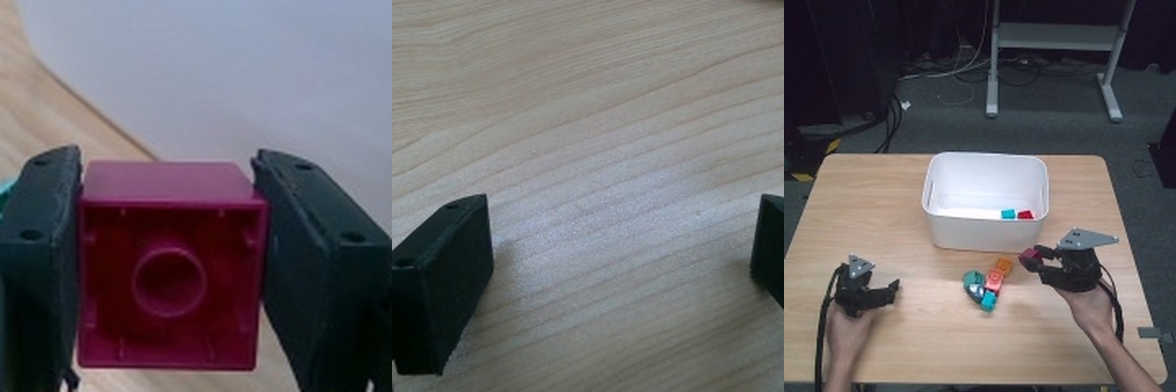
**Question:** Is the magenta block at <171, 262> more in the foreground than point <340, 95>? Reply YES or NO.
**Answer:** YES

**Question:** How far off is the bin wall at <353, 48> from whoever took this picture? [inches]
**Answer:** 5.6 inches

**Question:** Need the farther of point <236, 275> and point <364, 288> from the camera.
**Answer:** point <236, 275>

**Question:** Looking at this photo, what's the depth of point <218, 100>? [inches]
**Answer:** 7.8 inches

